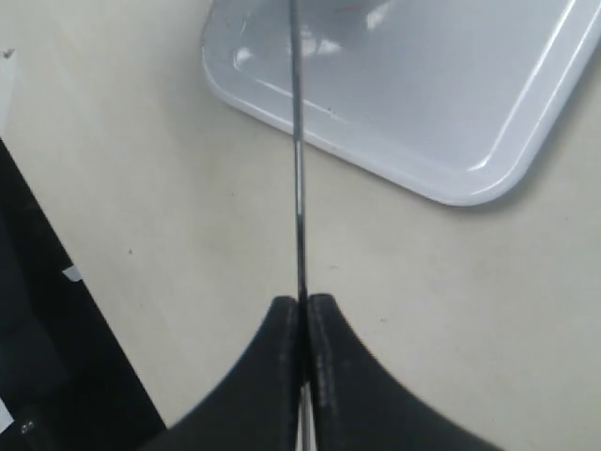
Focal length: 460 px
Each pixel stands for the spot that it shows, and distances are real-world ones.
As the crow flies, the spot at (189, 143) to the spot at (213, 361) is 14.3cm.
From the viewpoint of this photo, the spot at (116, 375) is 43.6cm away.
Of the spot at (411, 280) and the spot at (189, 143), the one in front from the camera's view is the spot at (411, 280).
